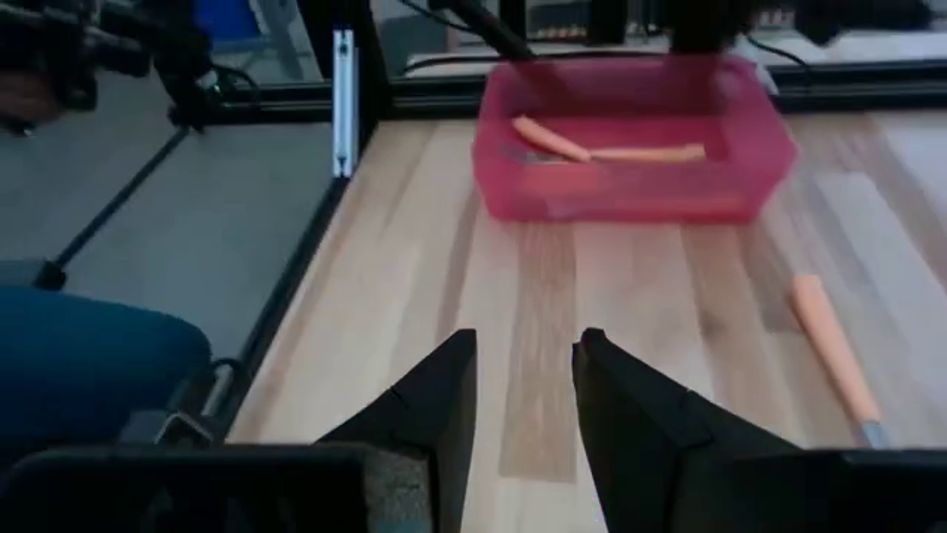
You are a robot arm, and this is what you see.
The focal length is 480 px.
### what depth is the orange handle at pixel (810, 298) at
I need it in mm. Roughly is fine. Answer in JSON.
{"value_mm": 342}

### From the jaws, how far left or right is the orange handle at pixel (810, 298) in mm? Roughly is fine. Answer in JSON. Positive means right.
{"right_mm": 228}

